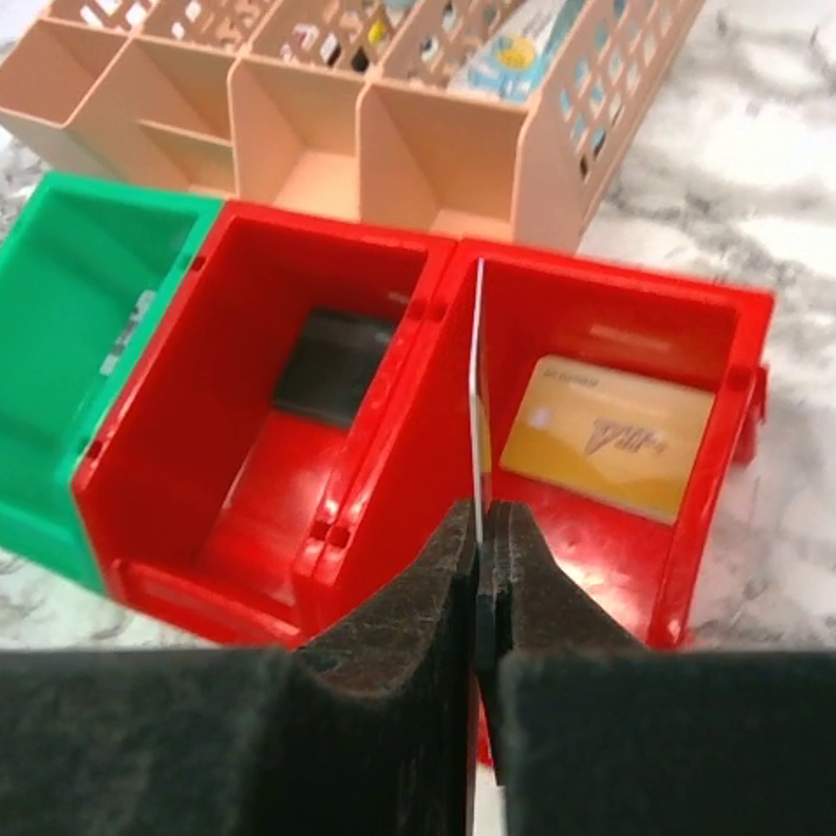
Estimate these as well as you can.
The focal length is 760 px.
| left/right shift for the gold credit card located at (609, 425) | 0.044 m to the right. |
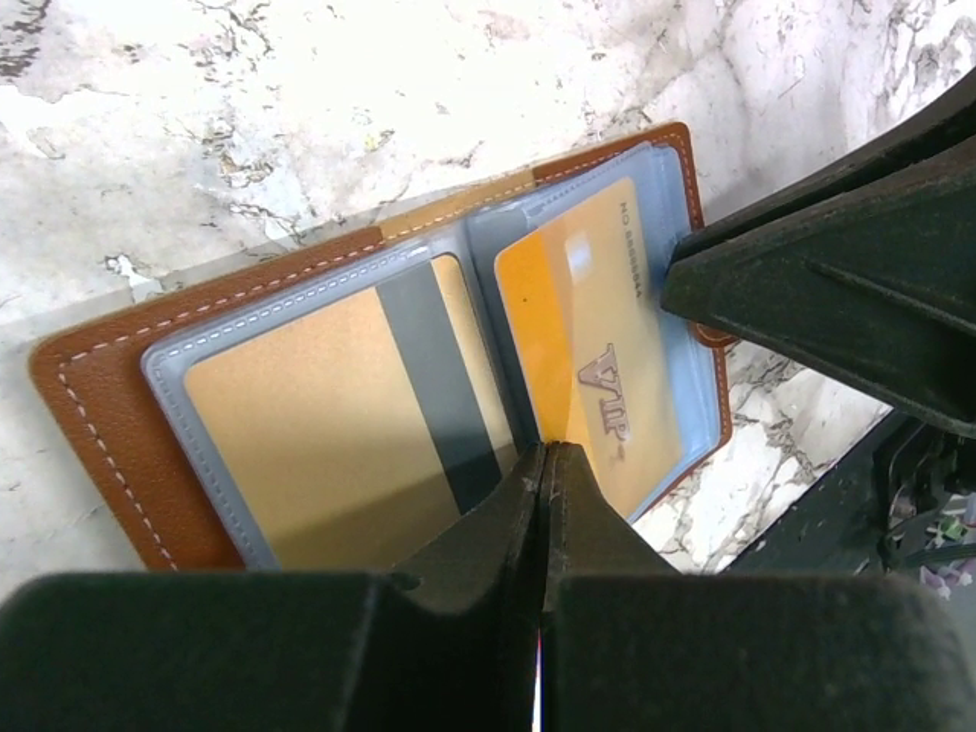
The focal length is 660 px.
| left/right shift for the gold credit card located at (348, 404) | 0.035 m to the left. |
